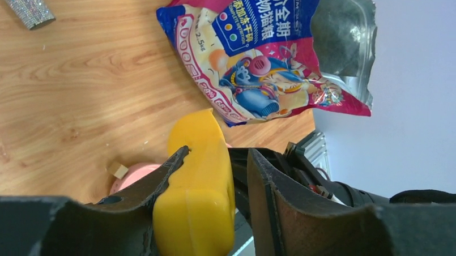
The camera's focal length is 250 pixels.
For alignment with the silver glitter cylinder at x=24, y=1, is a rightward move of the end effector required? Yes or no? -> no
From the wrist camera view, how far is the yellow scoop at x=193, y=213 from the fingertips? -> 7 cm
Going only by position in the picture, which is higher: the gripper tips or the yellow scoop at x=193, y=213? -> the gripper tips
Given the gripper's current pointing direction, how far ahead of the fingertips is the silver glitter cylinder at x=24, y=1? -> 24 cm
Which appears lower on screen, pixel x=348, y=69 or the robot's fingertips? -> the robot's fingertips
